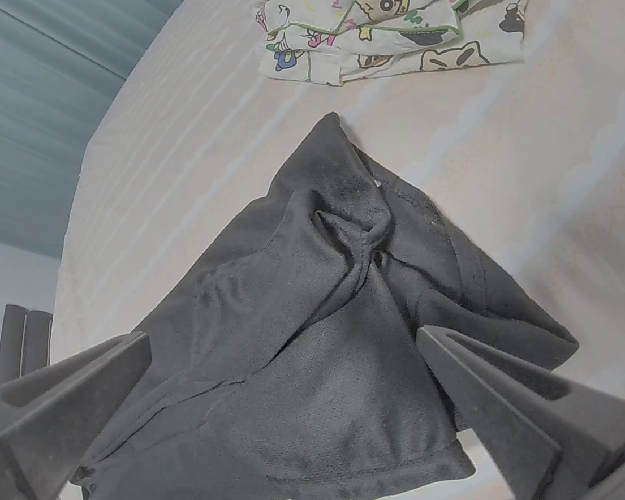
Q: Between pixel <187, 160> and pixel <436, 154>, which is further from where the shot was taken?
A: pixel <187, 160>
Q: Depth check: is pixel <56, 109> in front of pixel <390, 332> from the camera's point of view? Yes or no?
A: no
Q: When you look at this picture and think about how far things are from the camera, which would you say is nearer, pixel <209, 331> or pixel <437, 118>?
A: pixel <437, 118>
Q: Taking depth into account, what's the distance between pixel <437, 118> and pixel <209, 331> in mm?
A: 223
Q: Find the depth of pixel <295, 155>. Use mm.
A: 216
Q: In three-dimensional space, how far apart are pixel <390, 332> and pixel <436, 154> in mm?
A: 107
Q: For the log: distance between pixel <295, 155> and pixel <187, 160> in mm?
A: 214
